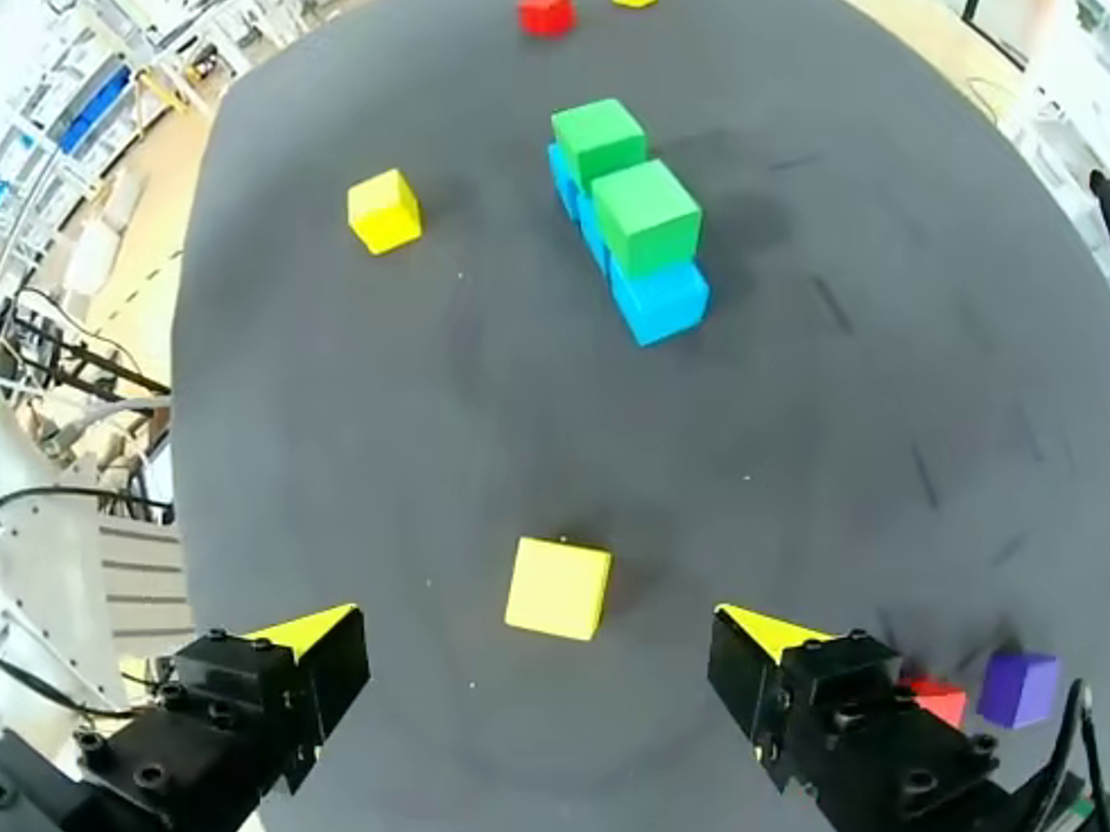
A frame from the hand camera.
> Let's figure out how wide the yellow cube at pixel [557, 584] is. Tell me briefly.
About 31 millimeters.
